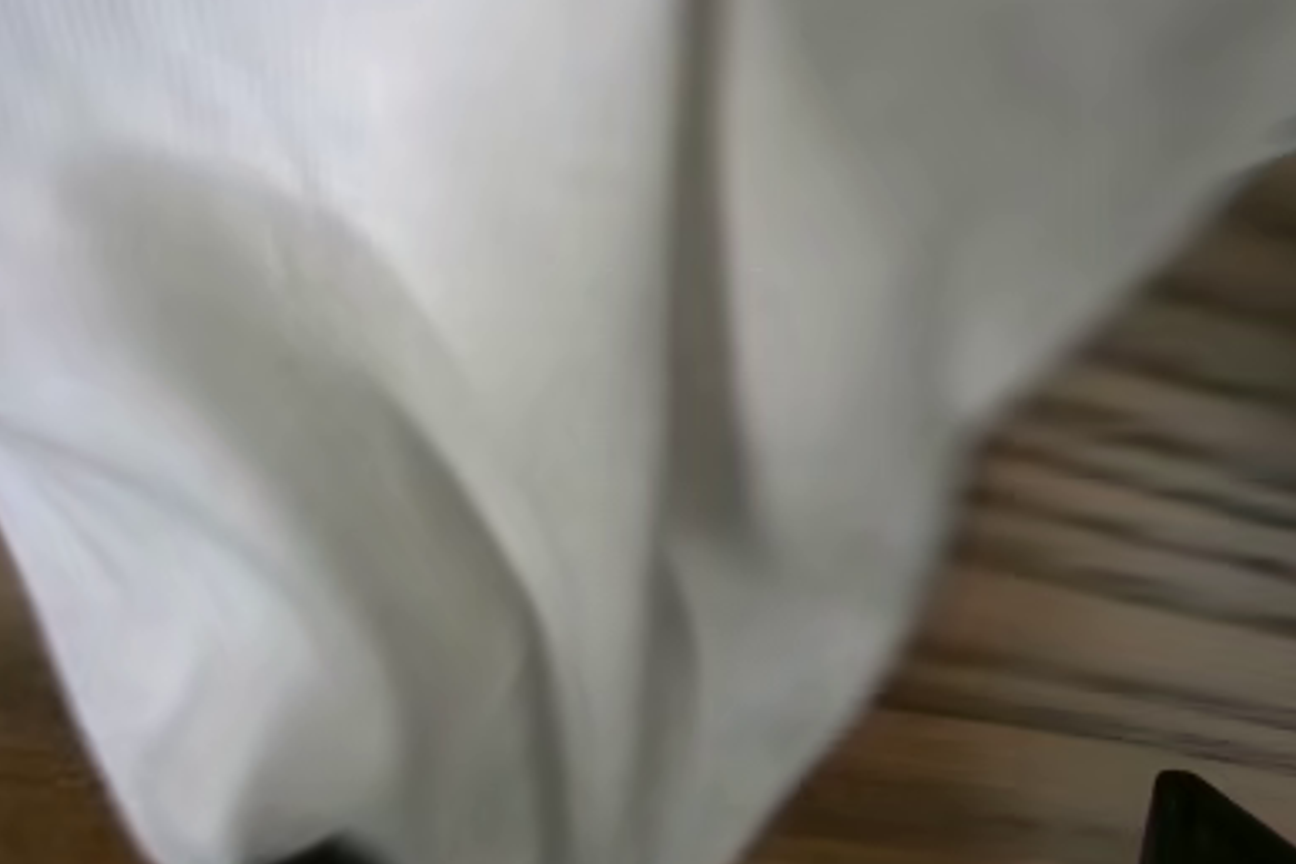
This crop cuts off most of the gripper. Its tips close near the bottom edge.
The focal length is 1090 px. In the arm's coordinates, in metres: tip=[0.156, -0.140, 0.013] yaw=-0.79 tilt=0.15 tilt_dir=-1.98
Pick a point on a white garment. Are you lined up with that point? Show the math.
White garment: pixel (470, 216)
Going straight down, the gripper lands at: (782, 629)
Gap right in the picture ≈ -0.025 m
Gap up in the picture ≈ 0.047 m
Picture right, in the arm's axes = (cos(yaw), sin(yaw)) = (cos(-0.79), sin(-0.79)) = (0.704, -0.710)
Picture up, in the arm's axes = (-sin(yaw), cos(yaw)) = (0.710, 0.704)
Move = gap right · picture right + gap up · picture up = -0.025 · (0.704, -0.710) + 0.047 · (0.710, 0.704) = (0.016, 0.051) m
Goal = tip + move = (0.156, -0.140) + (0.016, 0.051) = (0.172, -0.089) m
Distance to move = √(0.016² + 0.051²) = 0.053 m
Lined up (within 0.02 m)? 0.053 ≥ 0.02, so no
